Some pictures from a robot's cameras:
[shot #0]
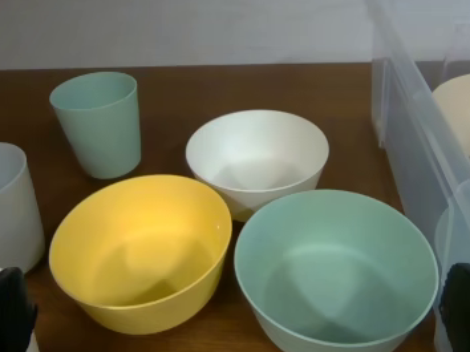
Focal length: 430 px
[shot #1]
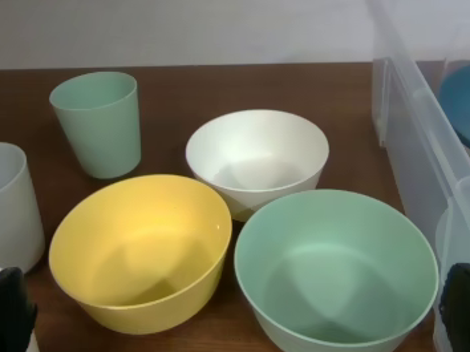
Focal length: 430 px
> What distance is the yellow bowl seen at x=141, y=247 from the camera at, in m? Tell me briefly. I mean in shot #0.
The distance between the lens and the yellow bowl seen at x=141, y=247 is 0.311 m.
